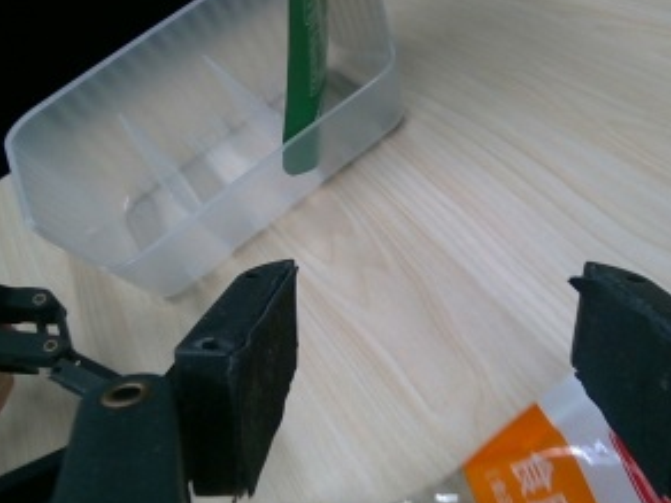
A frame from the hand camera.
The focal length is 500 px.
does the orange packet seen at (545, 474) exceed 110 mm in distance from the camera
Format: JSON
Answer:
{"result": true}
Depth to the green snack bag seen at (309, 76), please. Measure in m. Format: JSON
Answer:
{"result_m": 0.287}
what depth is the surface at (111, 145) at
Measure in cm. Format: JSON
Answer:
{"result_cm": 38.9}
